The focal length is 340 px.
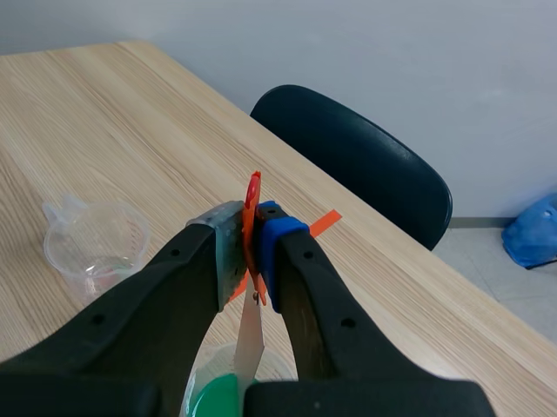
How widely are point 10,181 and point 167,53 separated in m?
0.527

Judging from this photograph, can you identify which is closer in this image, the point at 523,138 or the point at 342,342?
the point at 342,342

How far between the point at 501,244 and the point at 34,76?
6.402 ft

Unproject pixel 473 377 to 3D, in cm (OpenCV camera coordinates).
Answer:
(23.1, 20.8, 40.8)

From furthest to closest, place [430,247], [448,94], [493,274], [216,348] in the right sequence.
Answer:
[493,274] > [448,94] > [430,247] > [216,348]

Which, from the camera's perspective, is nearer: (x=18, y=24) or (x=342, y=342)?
(x=342, y=342)

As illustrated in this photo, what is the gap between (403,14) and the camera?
0.874 meters

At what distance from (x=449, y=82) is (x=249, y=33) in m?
0.641

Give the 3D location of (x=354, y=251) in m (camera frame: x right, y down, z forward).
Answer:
(0.105, 0.067, 0.504)

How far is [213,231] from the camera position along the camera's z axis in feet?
0.328

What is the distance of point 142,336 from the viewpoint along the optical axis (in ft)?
0.221

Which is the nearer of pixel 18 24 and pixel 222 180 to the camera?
pixel 222 180

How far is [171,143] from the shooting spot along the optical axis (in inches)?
22.73

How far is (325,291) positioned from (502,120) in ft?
4.628

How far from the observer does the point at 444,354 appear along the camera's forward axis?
1.382 feet

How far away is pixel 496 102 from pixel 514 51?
177mm

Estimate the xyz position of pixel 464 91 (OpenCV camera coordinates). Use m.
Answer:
(0.583, -0.371, 1.087)

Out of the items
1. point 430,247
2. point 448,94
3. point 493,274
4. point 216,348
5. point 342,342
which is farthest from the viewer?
point 493,274

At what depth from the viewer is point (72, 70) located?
0.658m

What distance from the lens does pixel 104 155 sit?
0.523m

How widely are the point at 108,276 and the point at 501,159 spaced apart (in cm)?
149.8

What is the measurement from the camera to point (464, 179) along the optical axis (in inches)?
55.58

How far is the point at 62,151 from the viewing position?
510mm
